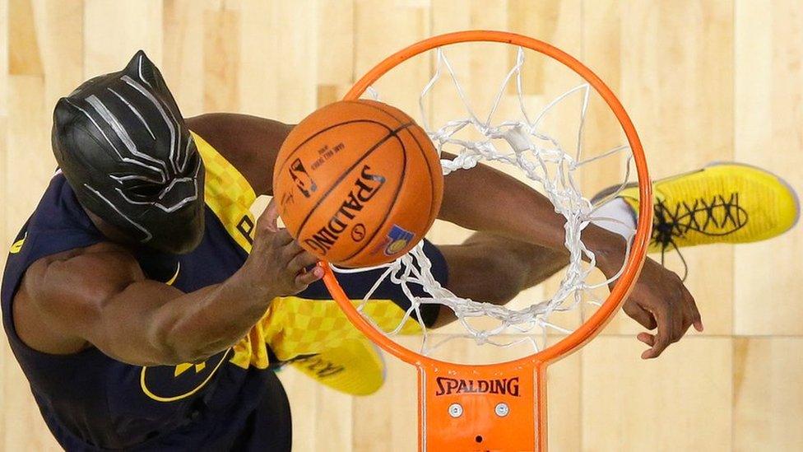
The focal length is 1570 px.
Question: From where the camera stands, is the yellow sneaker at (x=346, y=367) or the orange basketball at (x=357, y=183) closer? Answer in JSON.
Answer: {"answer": "orange basketball"}

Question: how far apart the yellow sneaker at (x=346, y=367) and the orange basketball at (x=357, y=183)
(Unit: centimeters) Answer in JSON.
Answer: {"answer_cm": 116.3}

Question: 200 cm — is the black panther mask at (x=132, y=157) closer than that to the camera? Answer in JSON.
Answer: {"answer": false}

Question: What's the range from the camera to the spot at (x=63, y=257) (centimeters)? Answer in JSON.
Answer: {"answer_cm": 239.4}

